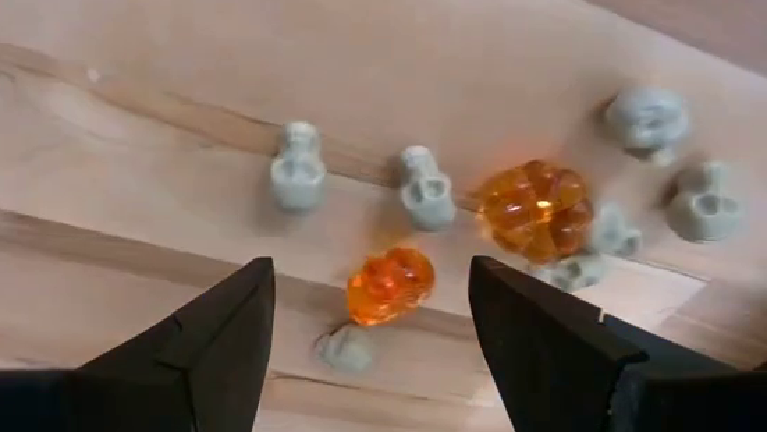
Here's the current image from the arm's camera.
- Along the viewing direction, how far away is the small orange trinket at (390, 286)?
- 10.7 cm
